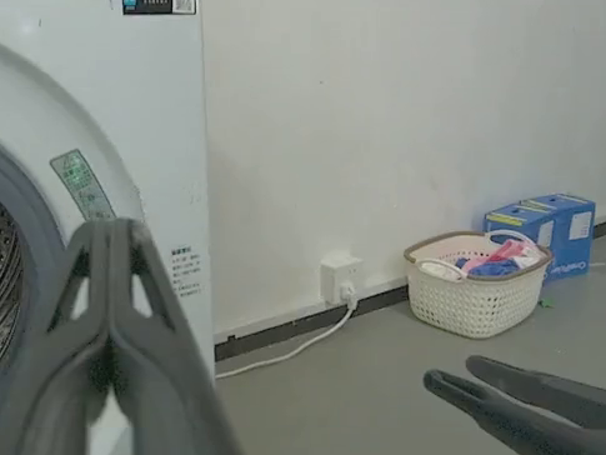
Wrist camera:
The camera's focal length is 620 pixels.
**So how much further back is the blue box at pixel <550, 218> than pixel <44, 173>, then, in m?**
about 1.28 m

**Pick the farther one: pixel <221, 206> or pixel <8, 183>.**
pixel <221, 206>

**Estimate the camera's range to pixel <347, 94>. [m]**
about 1.36 m

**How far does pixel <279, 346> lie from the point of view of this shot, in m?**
about 1.37 m

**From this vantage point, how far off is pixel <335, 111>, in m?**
about 1.35 m

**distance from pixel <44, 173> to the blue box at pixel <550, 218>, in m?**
about 1.50 m

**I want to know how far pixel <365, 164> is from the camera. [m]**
about 1.44 m

